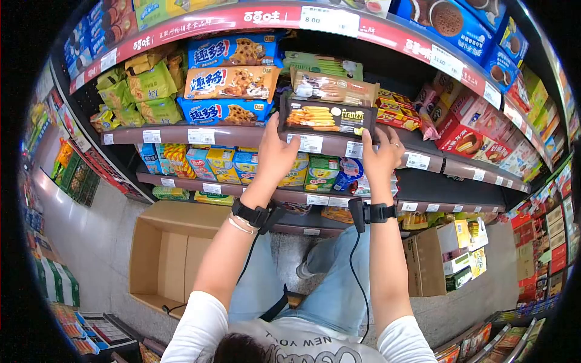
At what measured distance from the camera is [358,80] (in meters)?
0.38

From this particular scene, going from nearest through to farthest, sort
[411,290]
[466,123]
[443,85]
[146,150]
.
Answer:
[466,123] < [443,85] < [146,150] < [411,290]

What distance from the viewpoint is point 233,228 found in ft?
0.92

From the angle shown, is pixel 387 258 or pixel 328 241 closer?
pixel 387 258

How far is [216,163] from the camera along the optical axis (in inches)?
20.80

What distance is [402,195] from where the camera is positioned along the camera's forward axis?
70.1cm

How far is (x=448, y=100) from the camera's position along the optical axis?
0.39 metres

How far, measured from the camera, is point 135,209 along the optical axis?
2.582 feet

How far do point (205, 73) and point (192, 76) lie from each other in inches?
1.32

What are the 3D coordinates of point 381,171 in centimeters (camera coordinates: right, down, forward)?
(14.5, -1.9, 32.5)

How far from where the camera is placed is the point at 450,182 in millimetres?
725

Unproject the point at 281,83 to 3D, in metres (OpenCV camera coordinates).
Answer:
(-0.053, -0.238, 0.407)

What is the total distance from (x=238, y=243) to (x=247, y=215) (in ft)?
0.16

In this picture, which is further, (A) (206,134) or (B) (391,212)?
(A) (206,134)

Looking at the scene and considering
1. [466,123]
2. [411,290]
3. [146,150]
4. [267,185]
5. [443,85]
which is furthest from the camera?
[411,290]

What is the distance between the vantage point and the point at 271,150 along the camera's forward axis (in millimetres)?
299

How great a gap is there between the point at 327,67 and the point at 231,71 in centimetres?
21.4

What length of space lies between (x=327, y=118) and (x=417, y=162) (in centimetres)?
27.1

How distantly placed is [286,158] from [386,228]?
0.733 ft

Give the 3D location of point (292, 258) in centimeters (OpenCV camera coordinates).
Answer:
(-5.9, 39.8, 90.9)

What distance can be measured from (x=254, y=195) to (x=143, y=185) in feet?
2.92

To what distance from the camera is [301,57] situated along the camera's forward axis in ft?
1.20

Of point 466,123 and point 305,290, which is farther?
point 305,290
